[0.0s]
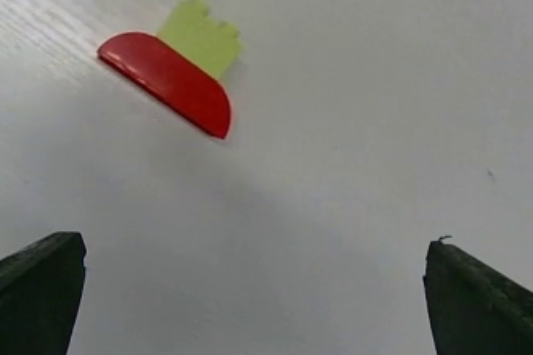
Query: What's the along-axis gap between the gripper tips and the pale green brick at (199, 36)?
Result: That'd be 13.0 centimetres.
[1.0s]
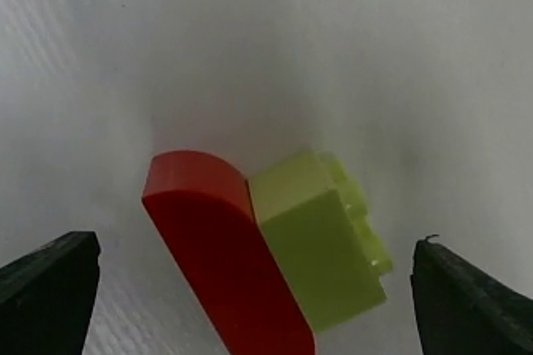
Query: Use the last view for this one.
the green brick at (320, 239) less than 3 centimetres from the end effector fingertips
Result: Yes
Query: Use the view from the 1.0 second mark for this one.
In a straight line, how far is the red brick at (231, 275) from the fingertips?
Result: 1.1 centimetres away.
